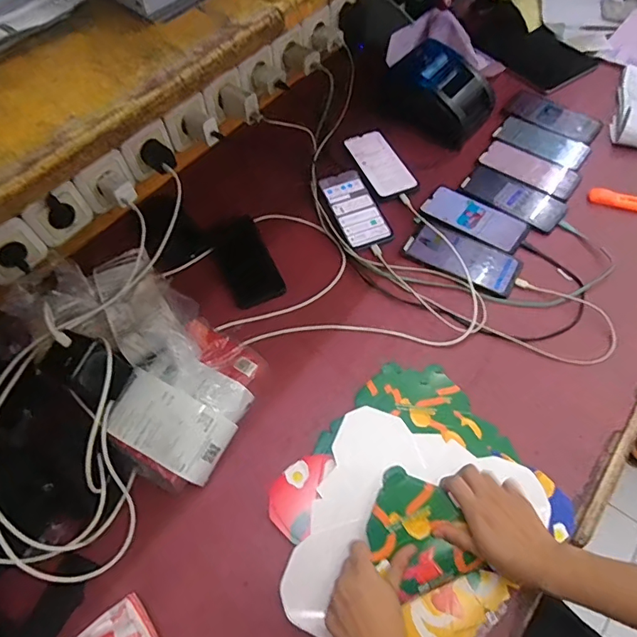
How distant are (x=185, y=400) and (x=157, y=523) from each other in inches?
5.87

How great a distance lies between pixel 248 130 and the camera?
2.571 feet

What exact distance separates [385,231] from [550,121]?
431 millimetres

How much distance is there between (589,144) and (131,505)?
0.956 m

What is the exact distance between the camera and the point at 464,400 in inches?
23.68

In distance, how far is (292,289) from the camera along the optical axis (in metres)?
0.701

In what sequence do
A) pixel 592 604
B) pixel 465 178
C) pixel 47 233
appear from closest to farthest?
pixel 592 604, pixel 47 233, pixel 465 178

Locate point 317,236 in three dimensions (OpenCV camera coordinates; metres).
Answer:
(-0.002, -0.134, 0.751)

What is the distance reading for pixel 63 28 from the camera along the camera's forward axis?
0.307m

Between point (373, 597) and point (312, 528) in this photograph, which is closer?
point (373, 597)

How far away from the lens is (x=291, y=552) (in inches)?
20.19

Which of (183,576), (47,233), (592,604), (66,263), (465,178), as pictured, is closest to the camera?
(592,604)

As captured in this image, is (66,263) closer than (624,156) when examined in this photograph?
Yes

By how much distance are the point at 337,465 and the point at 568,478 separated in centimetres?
27.2

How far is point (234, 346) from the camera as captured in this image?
0.593m

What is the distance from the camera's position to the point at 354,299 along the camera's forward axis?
69.5 cm

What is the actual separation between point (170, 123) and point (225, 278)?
0.870ft

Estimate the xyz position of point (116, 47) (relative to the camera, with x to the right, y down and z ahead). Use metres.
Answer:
(-0.129, -0.173, 0.296)

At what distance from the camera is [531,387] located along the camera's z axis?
61.0 cm

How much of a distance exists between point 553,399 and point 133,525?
0.543 meters

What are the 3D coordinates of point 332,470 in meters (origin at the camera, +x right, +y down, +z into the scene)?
(0.017, 0.181, 0.552)

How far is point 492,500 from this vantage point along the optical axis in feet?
1.576

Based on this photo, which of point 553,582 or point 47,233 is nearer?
point 553,582
